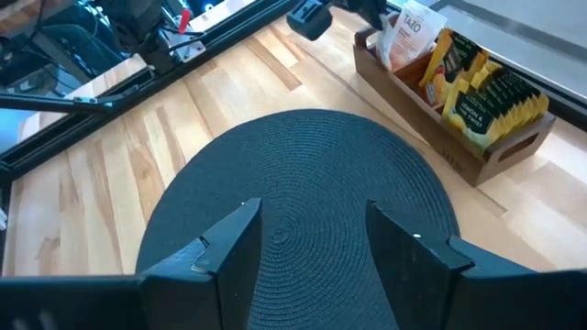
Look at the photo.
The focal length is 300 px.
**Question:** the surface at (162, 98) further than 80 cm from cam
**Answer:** No

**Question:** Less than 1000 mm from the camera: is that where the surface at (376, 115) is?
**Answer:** Yes

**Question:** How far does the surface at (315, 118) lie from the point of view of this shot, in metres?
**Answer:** 0.427 m

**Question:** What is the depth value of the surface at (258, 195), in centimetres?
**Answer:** 38.6 cm

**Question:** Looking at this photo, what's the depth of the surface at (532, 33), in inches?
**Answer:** 57.5 in

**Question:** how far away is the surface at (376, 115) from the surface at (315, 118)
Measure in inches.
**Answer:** 3.3 in

